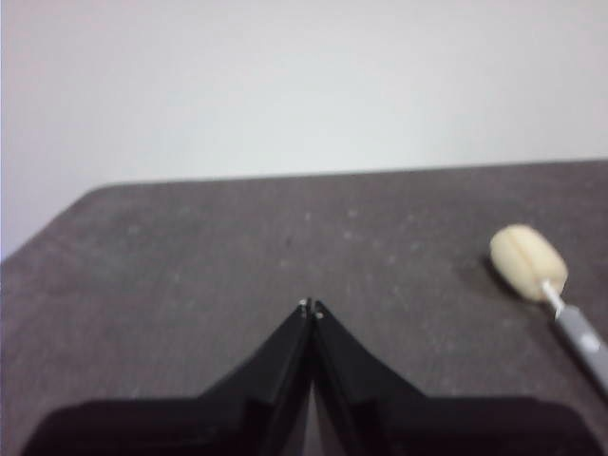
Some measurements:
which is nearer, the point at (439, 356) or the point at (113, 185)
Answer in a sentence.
The point at (439, 356) is nearer.
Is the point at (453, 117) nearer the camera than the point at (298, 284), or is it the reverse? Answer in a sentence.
The point at (298, 284) is nearer the lens.
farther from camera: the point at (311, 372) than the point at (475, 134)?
No
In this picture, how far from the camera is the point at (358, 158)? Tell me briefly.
About 780 millimeters.
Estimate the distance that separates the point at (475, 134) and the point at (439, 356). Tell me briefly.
~546 millimeters
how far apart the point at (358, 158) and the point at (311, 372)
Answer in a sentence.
They're about 687 millimeters apart.
